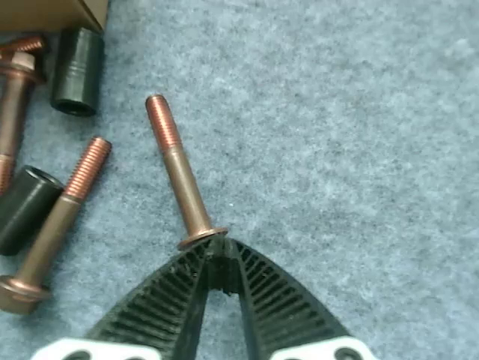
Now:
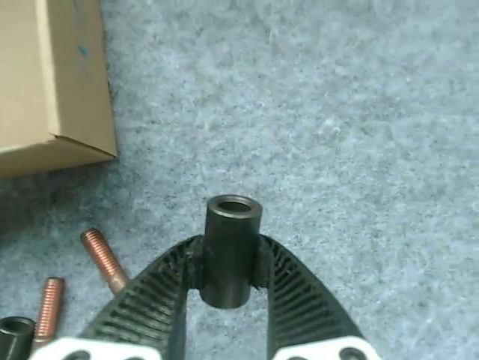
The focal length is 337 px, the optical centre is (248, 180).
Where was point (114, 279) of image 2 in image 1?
[171, 152]
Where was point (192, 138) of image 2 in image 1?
[296, 29]
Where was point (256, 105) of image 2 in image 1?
[377, 11]
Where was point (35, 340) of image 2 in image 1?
[62, 198]
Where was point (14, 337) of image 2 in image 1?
[39, 183]
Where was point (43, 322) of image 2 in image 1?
[76, 181]
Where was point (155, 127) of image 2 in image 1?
[257, 10]
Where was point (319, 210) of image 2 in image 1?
[428, 139]
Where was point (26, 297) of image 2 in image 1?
[62, 155]
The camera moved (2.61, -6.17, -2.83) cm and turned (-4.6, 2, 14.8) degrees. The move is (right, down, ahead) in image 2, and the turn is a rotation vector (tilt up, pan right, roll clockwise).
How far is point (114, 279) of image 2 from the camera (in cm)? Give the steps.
Match in image 1: (171, 152)
Lens distortion: small
With the camera's turn undone = (171, 152) rotated by (4.6, -2, -14.8) degrees = (150, 147)
Shift in y = 147 - 279 = -132 px
Pixels from centre = 147 - 180 = -33 px
Depth = (focal length · move down - pixels from centre · move ahead) / shift = (337 · (-6.17) - (-33) · (-2.83)) / (-132) = (-2079.29 - 93.39) / (-132) = -2172.68 / (-132) = 16.5 cm
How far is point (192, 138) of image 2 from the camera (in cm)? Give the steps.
Match in image 1: (296, 29)
Lens distortion: small
With the camera's turn undone = (296, 29) rotated by (4.6, -2, -14.8) degrees = (241, -10)
Shift in y = -10 - 138 = -148 px
Pixels from centre = -10 - 180 = -190 px
Depth = (focal length · move down - pixels from centre · move ahead) / shift = (337 · (-6.17) - (-190) · (-2.83)) / (-148) = (-2079.29 - 537.7) / (-148) = -2616.99 / (-148) = 17.7 cm
